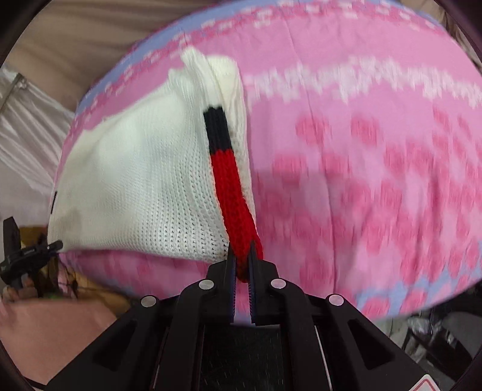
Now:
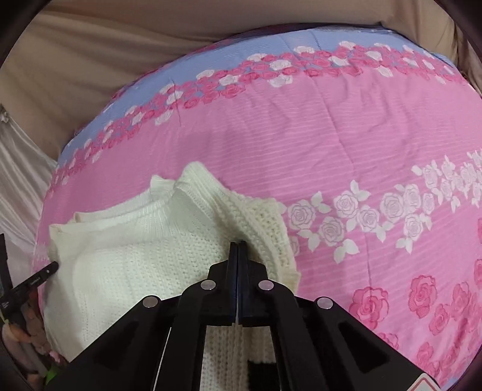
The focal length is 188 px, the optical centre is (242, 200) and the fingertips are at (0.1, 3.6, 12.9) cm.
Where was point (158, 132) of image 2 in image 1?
[172, 63]
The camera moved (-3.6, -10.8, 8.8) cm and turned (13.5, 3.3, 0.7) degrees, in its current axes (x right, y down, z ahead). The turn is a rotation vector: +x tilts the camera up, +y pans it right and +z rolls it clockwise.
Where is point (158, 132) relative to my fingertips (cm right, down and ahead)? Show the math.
Match in image 1: (172, 63)
Lens distortion: too large to triangulate
Depth by eye ≈ 25.9 cm
Right of the camera ≈ -13.2 cm
Down from the camera ≈ -10.7 cm
From the fingertips = (right, down, depth) - fingertips = (-13.2, -10.7, 25.9) - (0.1, 3.6, 12.9) = (-13.3, -14.3, 13.0) cm
If I closed now, would that point be between the fingertips? no
